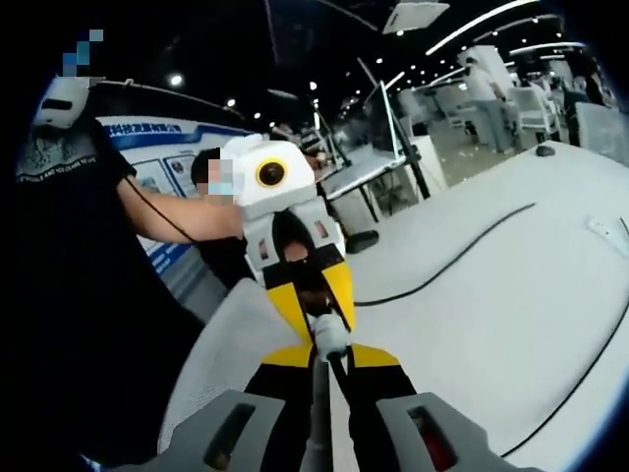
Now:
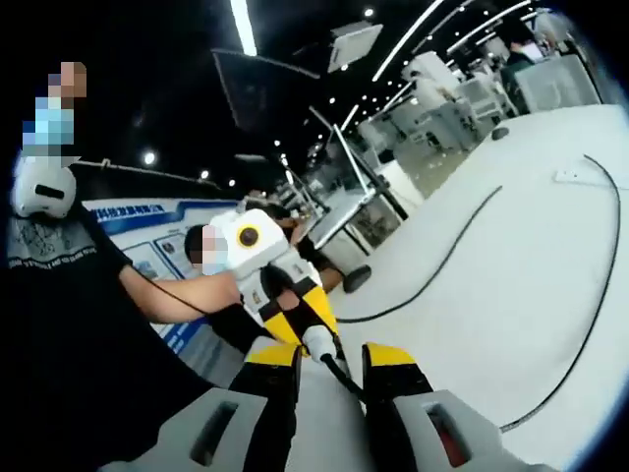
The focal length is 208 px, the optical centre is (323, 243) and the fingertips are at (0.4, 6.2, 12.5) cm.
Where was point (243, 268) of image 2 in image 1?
[254, 208]
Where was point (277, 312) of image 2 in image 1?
[287, 280]
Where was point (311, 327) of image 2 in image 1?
[325, 316]
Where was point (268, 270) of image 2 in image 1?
[284, 218]
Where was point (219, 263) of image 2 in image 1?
[228, 195]
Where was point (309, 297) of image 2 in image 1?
[329, 273]
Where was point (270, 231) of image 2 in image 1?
[299, 171]
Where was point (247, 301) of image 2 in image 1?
[250, 250]
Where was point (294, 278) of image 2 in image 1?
[315, 240]
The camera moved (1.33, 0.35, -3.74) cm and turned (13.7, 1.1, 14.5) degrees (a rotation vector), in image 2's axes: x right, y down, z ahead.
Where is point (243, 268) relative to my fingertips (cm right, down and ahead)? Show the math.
In image 1: (254, 208)
Lens distortion: too large to triangulate
Depth: about 22.4 cm
Right of the camera: about -9.2 cm
Down from the camera: about 2.8 cm
Offset = (right, down, depth) - fingertips = (-9.2, 2.8, 22.4) - (0.4, 6.2, 12.5) = (-9.6, -3.4, 9.9) cm
Would closing now pinch that exact spot? no
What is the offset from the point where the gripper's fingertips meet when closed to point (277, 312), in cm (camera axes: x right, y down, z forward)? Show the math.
In image 1: (287, 280)
Lens distortion: too large to triangulate
Depth: about 18.0 cm
Right of the camera: about -4.2 cm
Down from the camera: about 6.2 cm
Offset = (right, down, depth) - fingertips = (-4.2, 6.2, 18.0) - (0.4, 6.2, 12.5) = (-4.6, 0.0, 5.5) cm
Would closing now pinch that exact spot? no
